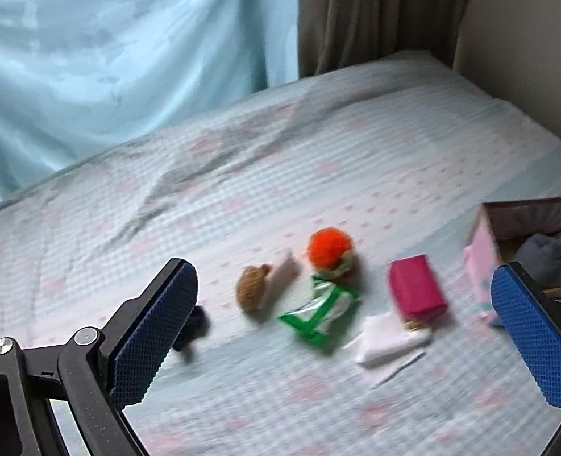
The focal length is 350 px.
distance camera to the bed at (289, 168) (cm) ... 68.6
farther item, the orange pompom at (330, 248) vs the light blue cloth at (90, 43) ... light blue cloth
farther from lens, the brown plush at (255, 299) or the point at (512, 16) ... point at (512, 16)
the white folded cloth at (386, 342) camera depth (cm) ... 45.1
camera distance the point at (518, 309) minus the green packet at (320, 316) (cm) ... -38.3
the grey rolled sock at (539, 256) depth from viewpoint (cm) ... 42.2
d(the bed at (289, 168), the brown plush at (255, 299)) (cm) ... 29.4
